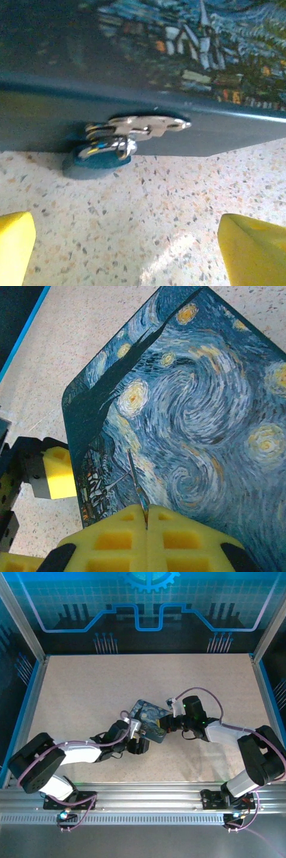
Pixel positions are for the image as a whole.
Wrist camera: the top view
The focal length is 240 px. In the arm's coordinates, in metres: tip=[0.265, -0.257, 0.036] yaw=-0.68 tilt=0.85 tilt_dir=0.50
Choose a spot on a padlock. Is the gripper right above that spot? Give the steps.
Padlock: pixel (113, 143)
Spot straight below the gripper: (105, 222)
Offset right in the picture: about -0.011 m, ignoring height (the point only appears right of the landing spot because of the viewpoint)
Offset up in the picture: about 0.028 m
Picture right, in the arm's axes = (cos(yaw), sin(yaw)) = (cos(-0.68), sin(-0.68)) = (0.778, -0.629)
Picture up, in the arm's axes = (-sin(yaw), cos(yaw)) = (0.629, 0.778)
Move = offset right * picture right + offset up * picture up = -0.011 * (0.778, -0.629) + 0.028 * (0.629, 0.778) = (0.009, 0.029) m
Target = tip + move = (0.265, -0.257) + (0.009, 0.029) = (0.274, -0.228) m
Distance to move = sqrt(0.009^2 + 0.029^2) = 0.030 m
Lined up (within 0.02 m)? 0.030 >= 0.02, so no
